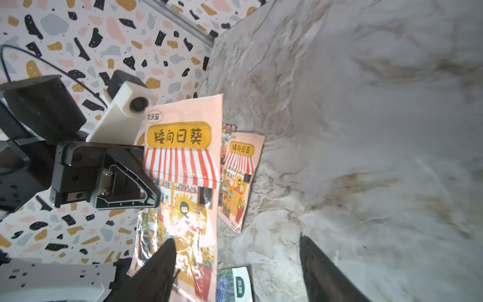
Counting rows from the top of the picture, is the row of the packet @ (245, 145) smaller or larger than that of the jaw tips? smaller
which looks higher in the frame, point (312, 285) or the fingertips the fingertips
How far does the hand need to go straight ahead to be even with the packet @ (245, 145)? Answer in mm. 242 mm
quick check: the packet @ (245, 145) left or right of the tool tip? right
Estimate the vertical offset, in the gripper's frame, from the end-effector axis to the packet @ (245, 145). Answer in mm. 55 mm down
